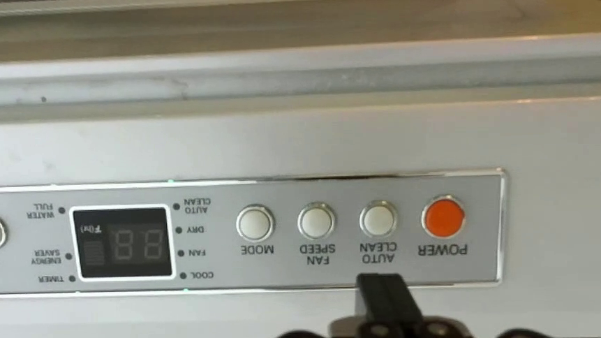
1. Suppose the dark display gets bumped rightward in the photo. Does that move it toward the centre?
yes
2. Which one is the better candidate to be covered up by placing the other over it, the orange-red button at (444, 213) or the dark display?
the orange-red button
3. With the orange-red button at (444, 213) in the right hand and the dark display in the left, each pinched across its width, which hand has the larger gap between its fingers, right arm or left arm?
left arm
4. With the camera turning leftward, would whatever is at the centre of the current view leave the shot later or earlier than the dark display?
earlier
